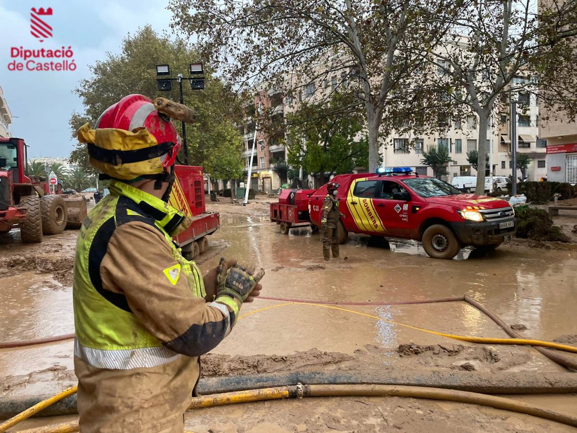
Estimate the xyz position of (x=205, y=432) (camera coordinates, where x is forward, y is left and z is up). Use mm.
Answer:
(2850, 560, -1451)

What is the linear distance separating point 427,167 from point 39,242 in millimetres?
42181

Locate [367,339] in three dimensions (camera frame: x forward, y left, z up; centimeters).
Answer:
(469, -87, -136)

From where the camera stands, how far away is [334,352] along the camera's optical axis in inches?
166

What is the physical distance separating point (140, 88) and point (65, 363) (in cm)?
2720

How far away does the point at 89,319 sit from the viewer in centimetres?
146

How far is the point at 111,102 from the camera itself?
30.1m

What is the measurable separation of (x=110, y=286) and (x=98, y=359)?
27 cm

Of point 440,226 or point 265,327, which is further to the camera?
point 440,226

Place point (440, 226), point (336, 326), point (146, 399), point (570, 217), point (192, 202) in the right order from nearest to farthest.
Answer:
1. point (146, 399)
2. point (336, 326)
3. point (440, 226)
4. point (192, 202)
5. point (570, 217)

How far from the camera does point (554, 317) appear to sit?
17.1ft

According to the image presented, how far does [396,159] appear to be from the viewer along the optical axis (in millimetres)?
45375

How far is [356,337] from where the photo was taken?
4.76 metres

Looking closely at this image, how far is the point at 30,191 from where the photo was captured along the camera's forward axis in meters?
12.1

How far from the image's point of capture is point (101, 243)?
1.41m

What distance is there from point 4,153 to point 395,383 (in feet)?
40.7

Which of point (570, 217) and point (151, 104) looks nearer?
point (151, 104)

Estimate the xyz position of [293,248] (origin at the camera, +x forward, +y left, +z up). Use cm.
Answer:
(1134, -13, -87)

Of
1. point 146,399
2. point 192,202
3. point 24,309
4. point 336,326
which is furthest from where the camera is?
point 192,202

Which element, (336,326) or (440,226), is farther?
(440,226)

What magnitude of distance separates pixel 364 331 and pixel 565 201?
18981 millimetres

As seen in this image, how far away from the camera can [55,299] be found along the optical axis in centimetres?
699

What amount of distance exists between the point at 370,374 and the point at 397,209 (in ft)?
22.1
